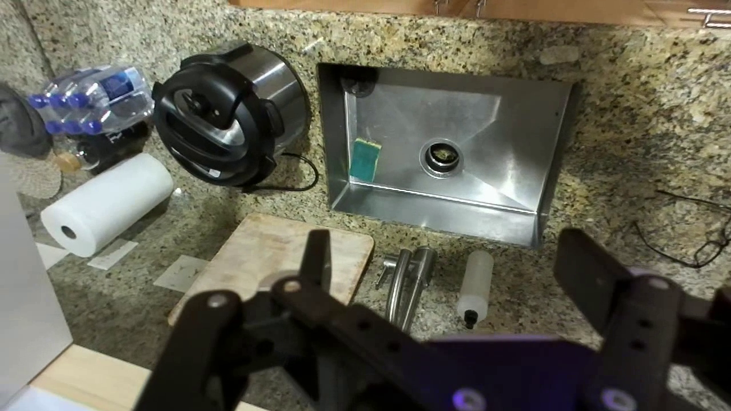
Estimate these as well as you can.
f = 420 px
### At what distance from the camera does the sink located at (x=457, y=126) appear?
1024 mm

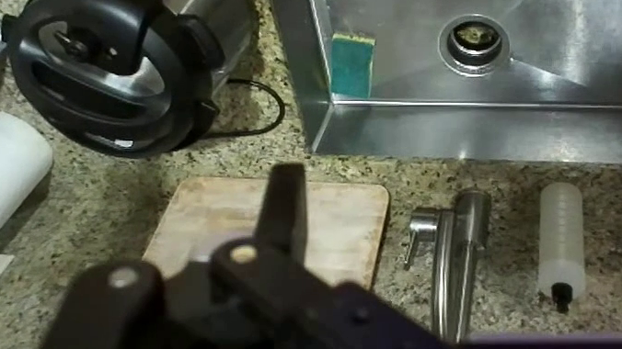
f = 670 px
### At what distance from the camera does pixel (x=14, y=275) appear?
1227 mm

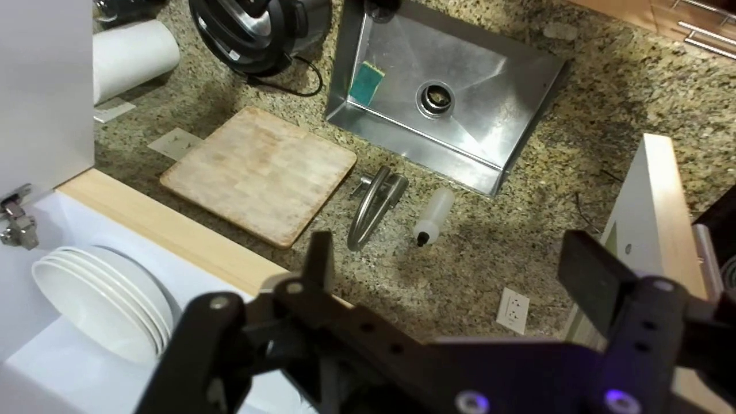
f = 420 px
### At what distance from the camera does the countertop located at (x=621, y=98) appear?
847 mm

